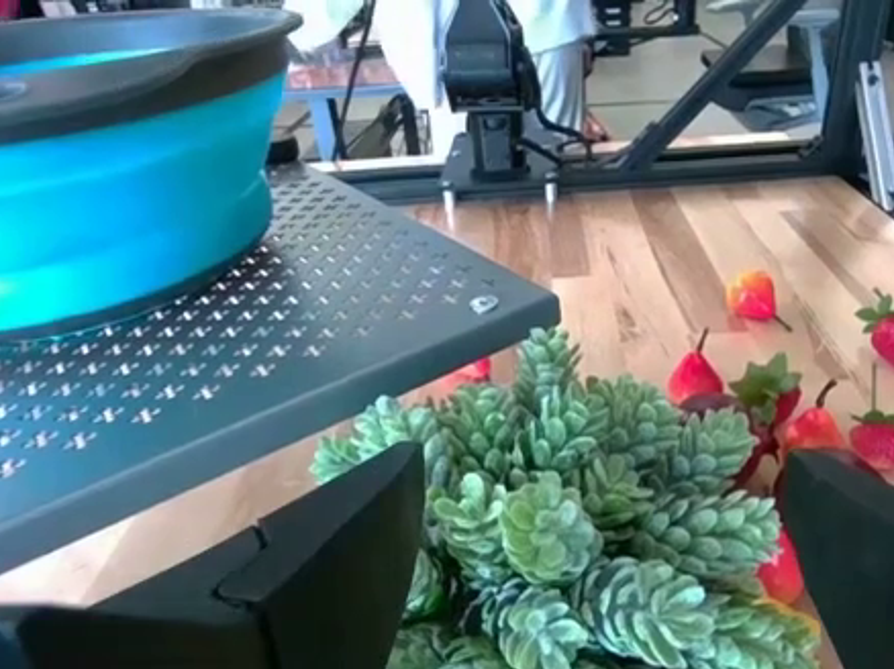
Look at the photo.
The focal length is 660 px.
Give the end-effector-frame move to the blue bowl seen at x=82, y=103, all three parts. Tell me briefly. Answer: It's 119 mm left, 63 mm up and 68 mm forward.
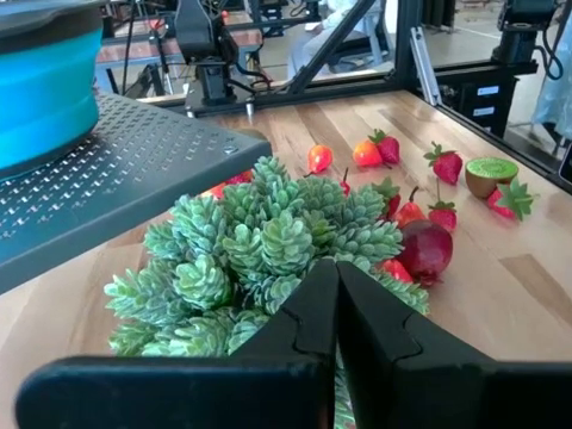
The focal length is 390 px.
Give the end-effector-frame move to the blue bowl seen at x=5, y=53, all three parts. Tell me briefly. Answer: It's 149 mm left, 67 mm up and 98 mm forward.
